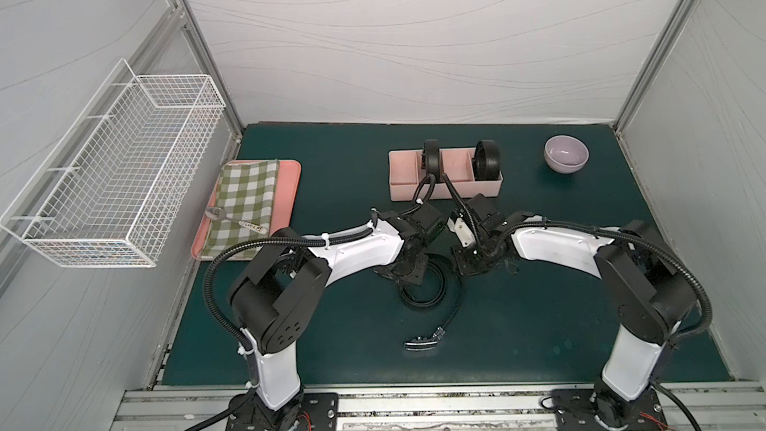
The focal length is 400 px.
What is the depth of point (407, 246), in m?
0.671
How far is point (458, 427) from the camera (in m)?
0.740
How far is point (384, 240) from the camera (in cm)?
61.9
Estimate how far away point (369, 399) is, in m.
0.780
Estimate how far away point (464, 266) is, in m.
0.834
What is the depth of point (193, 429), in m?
0.616
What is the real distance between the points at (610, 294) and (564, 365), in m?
0.387
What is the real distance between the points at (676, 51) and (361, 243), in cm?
95.5
